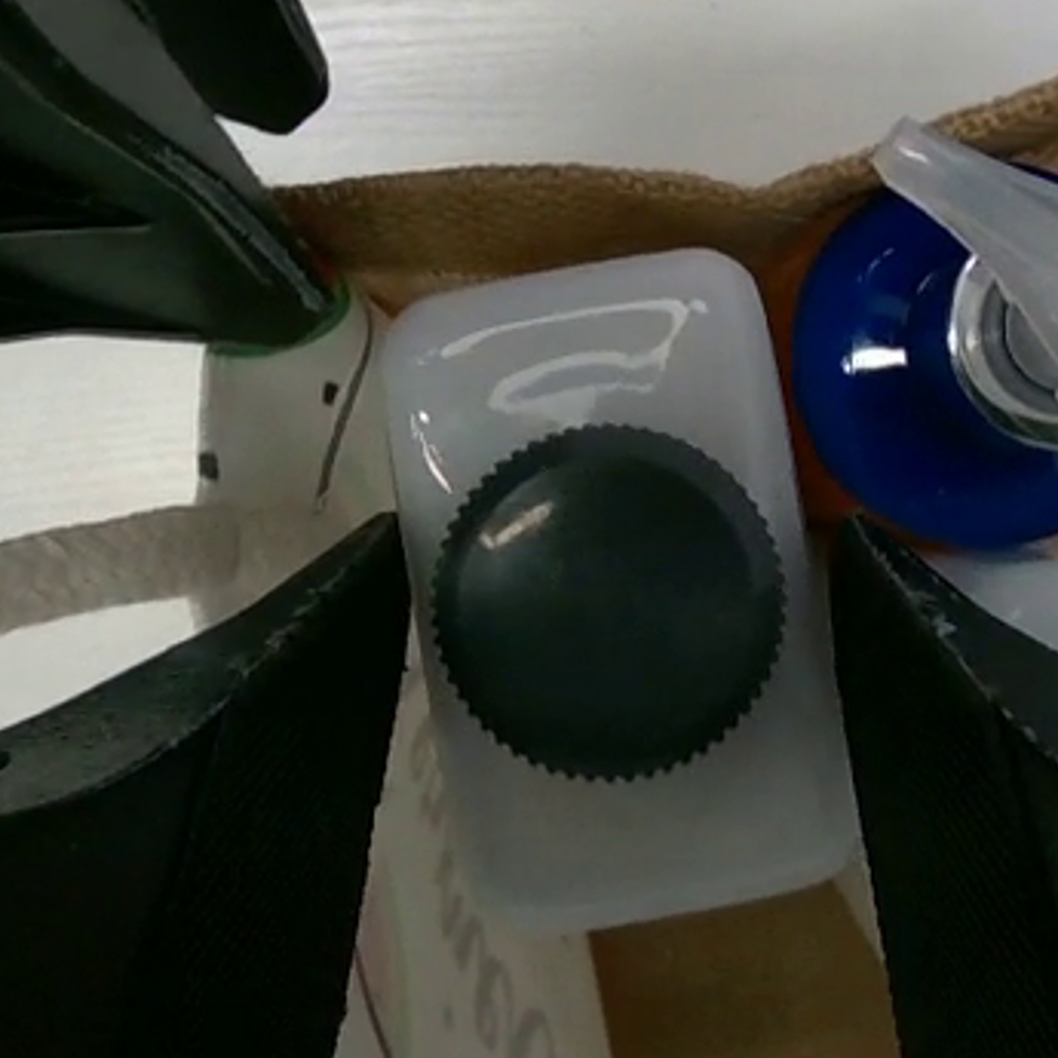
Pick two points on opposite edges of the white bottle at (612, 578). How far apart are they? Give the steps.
True size ≈ 7.2 cm
Endpoints: (557, 274), (673, 911)
Apparent size = sqrt((673 - 557)^2 + (911 - 274)^2) = 647 px
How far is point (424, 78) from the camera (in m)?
0.302
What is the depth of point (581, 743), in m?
0.116
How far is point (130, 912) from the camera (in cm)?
6.8
